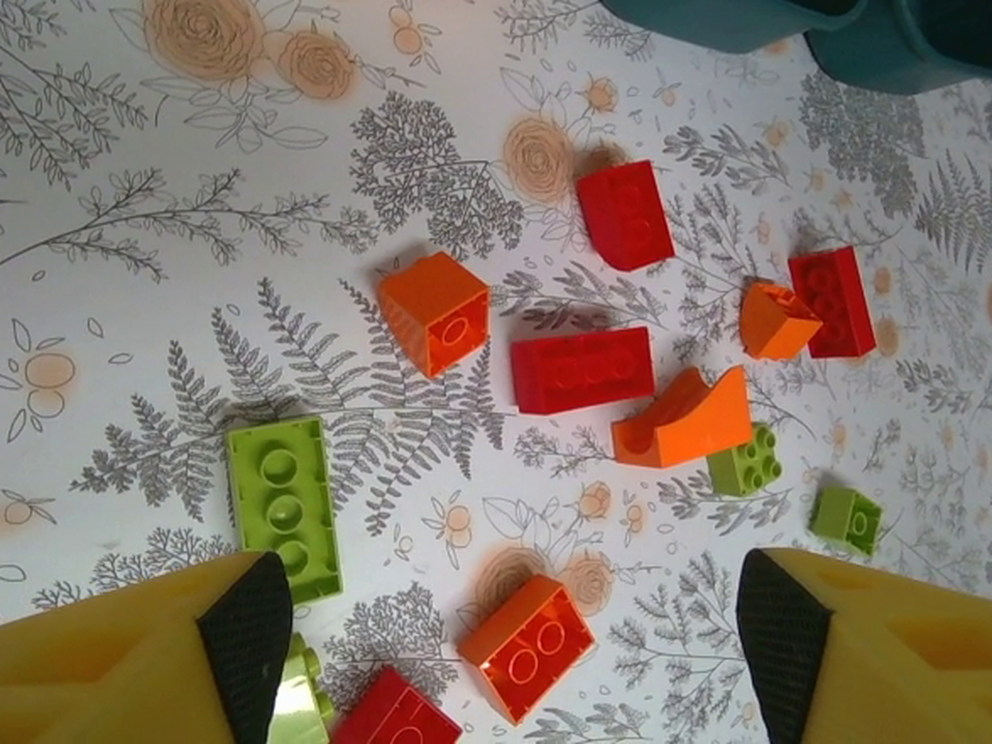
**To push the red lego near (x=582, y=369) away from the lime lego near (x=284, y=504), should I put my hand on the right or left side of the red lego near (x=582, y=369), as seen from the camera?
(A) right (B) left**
(B)

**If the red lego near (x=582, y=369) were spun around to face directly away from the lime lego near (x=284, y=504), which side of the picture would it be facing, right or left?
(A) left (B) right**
(B)

